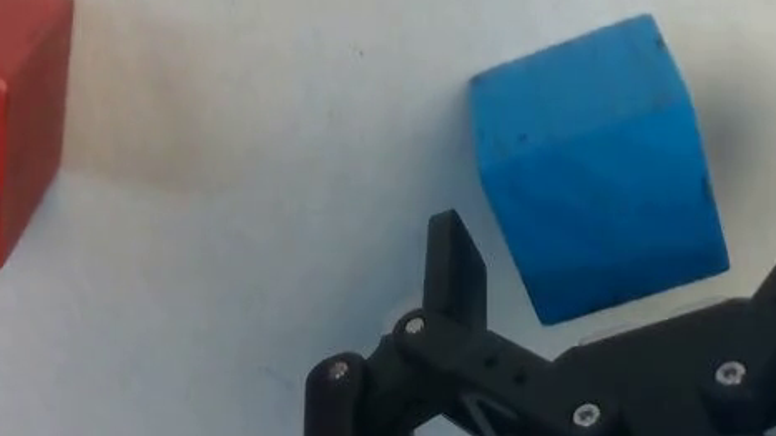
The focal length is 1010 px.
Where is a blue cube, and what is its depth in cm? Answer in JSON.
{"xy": [587, 135], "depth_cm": 22.0}
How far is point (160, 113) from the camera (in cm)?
26.3
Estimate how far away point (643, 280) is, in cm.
24.1
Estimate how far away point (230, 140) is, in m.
0.27
